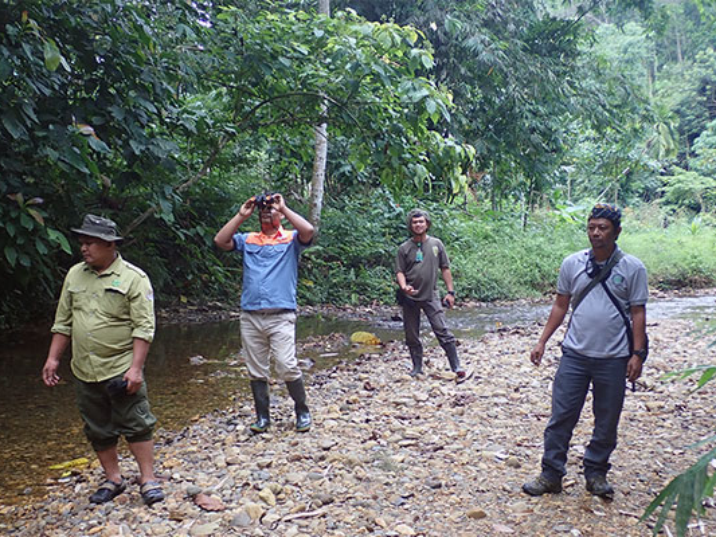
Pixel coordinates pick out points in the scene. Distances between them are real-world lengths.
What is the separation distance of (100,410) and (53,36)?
3.92 metres

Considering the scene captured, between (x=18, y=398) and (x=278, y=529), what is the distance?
4525 millimetres

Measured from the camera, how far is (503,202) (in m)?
23.3

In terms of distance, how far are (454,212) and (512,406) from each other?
47.4 ft

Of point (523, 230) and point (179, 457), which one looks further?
point (523, 230)

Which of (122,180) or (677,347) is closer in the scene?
(122,180)

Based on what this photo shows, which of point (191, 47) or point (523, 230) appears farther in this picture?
point (523, 230)

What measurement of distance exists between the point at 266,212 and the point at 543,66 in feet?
40.5

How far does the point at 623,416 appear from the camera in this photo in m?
5.76

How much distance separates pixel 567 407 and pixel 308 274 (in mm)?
10886

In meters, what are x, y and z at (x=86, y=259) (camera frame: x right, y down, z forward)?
(-1.73, -0.06, 4.04)

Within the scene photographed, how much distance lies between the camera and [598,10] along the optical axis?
16334mm

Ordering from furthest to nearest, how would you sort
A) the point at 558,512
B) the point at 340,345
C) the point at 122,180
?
the point at 340,345 > the point at 122,180 > the point at 558,512

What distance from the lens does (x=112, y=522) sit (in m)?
3.86

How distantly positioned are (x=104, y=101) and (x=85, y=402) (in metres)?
3.47

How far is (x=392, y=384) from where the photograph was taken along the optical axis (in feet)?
23.3

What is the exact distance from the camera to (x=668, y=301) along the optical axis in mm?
15552

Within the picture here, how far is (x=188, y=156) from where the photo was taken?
30.1ft

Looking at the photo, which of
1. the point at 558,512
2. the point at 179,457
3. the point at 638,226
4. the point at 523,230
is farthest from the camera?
the point at 638,226

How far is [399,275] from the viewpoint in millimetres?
7197

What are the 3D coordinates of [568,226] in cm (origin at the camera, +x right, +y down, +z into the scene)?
(743, -149, 2181)

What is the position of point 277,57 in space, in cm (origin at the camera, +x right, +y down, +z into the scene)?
(-99, -259, 767)

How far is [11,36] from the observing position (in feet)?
17.7
